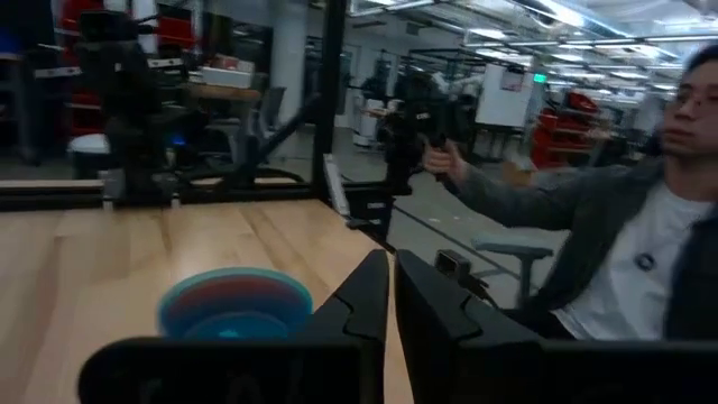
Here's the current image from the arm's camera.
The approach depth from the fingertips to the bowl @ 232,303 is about 18.3 cm.
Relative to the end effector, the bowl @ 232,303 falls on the left.
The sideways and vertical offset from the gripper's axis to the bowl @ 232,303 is 12.8 cm to the left and 14.2 cm down.
